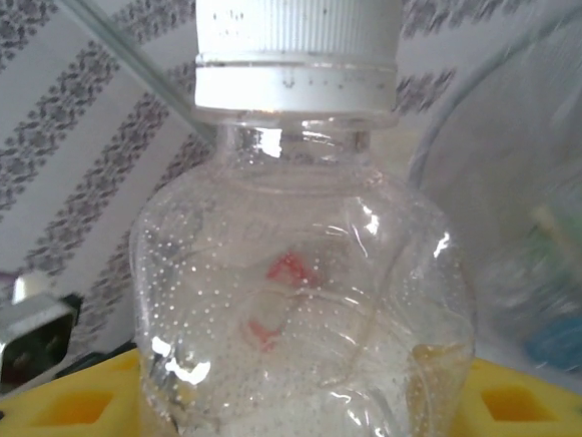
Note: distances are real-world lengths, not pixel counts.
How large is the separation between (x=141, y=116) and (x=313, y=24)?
84.1 centimetres

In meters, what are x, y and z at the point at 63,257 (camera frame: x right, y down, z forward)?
(-0.430, 0.073, 0.740)

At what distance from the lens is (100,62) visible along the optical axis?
0.761 meters

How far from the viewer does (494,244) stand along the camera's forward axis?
0.299 m

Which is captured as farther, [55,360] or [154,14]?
[154,14]

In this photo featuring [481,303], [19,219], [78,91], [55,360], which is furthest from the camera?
[78,91]

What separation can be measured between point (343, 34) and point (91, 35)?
0.837 meters

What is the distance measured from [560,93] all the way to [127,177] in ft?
2.497

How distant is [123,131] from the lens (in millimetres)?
806

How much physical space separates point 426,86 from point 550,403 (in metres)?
0.573

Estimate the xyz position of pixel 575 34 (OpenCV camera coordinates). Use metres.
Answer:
(0.180, -0.117, 0.247)

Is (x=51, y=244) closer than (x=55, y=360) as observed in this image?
No

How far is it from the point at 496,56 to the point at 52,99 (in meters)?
0.732

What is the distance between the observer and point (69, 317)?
0.229 metres

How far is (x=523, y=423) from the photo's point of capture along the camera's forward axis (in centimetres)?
6.0

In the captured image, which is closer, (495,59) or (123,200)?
(495,59)

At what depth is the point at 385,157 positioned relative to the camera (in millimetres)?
659

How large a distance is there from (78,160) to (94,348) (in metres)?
0.376

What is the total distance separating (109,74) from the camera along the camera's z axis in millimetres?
775

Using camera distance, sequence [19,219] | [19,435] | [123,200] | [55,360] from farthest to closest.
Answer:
[123,200] → [19,219] → [55,360] → [19,435]

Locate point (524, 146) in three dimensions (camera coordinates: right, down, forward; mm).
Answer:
(173, -53, 289)

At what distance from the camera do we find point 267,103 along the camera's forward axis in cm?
7.7

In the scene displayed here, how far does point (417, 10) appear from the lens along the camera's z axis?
0.476 m
